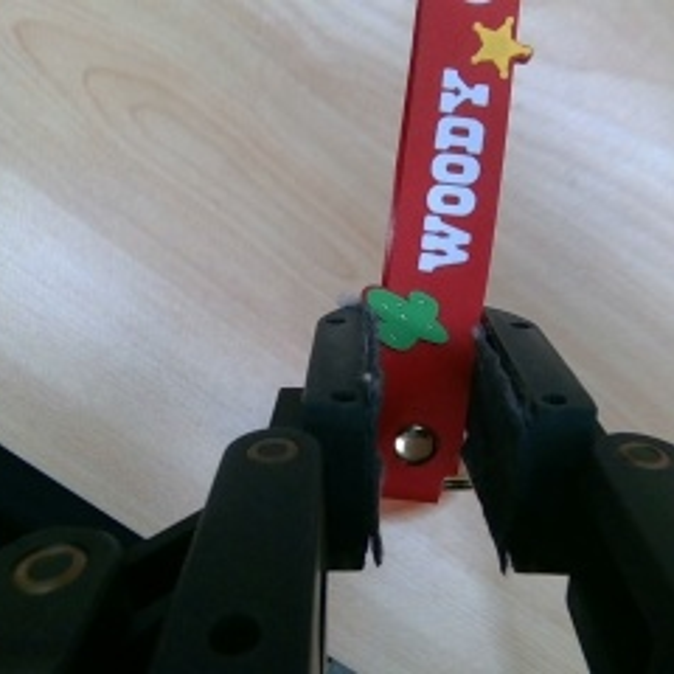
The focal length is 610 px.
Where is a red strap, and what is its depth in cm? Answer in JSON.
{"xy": [428, 299], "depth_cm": 9.1}
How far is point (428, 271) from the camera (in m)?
0.090
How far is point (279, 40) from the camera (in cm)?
22.6
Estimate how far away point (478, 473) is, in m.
0.090
